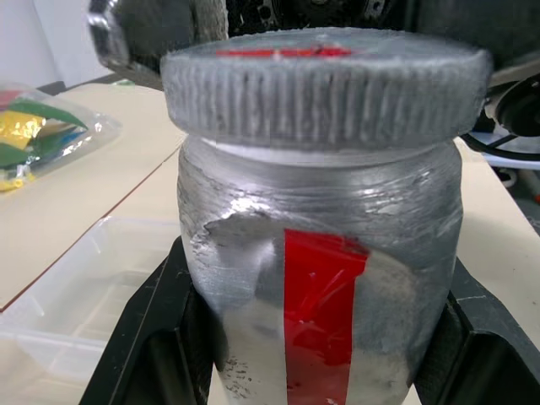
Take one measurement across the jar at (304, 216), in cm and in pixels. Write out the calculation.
Actual span ≈ 5.0 cm
Edges: (180, 216), (461, 216)
Span in pixels = 461 − 180 = 281 px
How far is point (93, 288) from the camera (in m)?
0.215
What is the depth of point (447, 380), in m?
0.061
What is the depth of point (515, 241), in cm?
24.2
